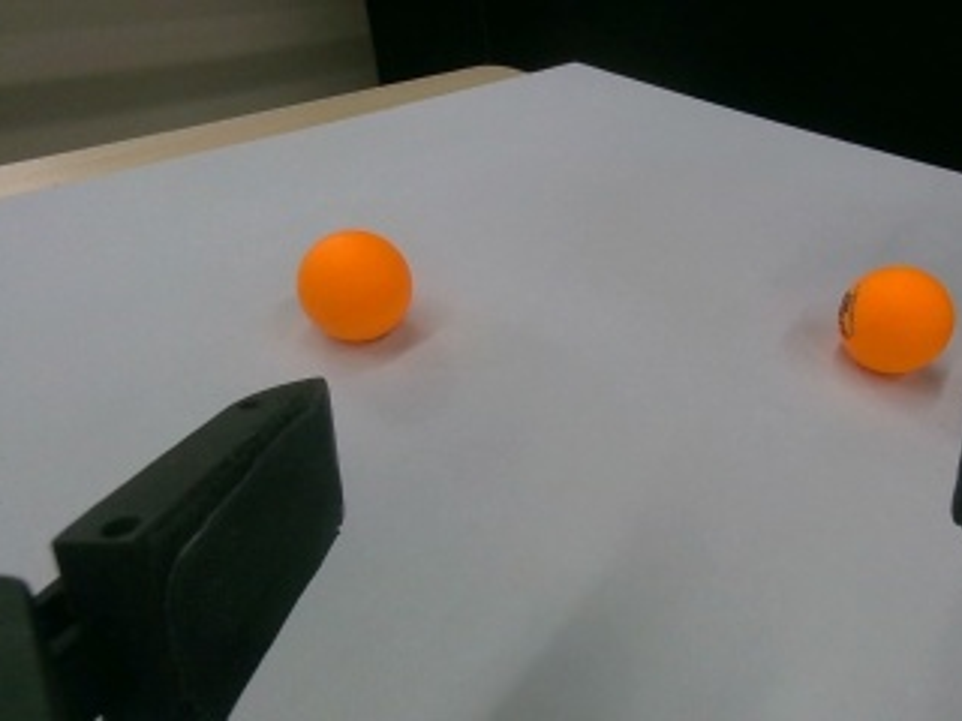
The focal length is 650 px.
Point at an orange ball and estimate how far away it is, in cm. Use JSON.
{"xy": [353, 274], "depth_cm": 22.0}
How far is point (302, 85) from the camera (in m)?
1.500
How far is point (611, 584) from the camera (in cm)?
16.8
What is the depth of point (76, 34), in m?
1.154
